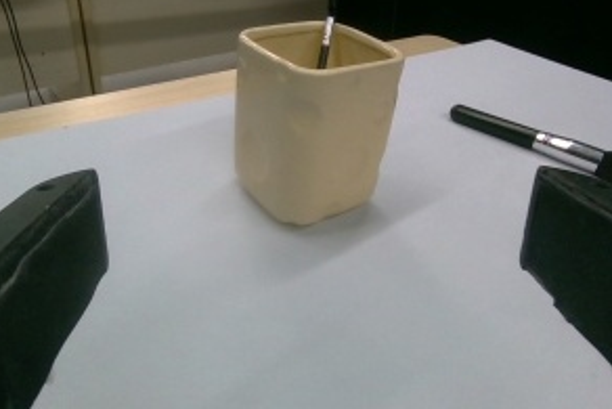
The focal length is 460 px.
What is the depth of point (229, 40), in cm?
171.9
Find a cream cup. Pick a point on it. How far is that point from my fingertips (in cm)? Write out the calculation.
Where the fingertips would meet: pixel (307, 187), depth ≈ 11.4 cm
Cream cup: pixel (317, 122), depth ≈ 24.6 cm
Forward = object depth - fingertip depth = 24.6 - 11.4 = 13.2 cm
Right of the fingertips ≈ 1.6 cm
Down from the fingertips ≈ -2.6 cm
Total distance = sqrt(forward^2 + right^2 + down^2) = sqrt(13.2^2 + 1.6^2 + (-2.6)^2) = 13.5 cm
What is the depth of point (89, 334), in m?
0.220
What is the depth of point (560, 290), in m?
0.084
